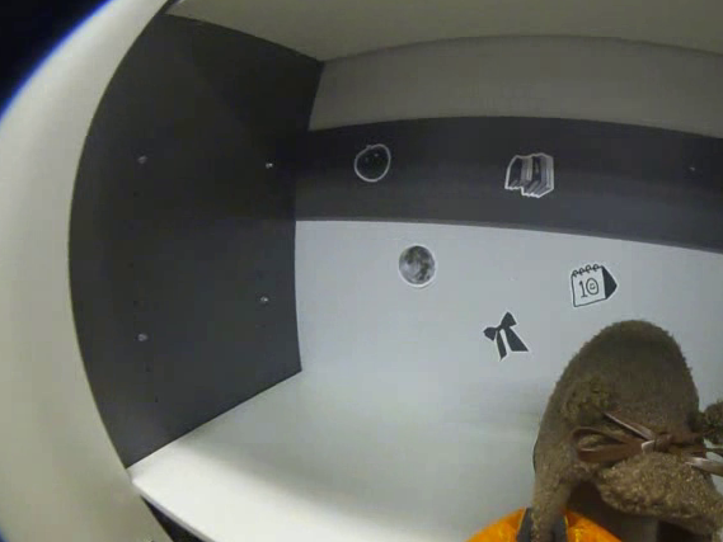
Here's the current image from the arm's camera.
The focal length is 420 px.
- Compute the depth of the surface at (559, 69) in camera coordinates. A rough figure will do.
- Approximately 31 centimetres.
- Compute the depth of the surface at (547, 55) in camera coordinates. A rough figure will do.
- Approximately 32 centimetres.
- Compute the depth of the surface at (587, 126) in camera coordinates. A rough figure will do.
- Approximately 30 centimetres.
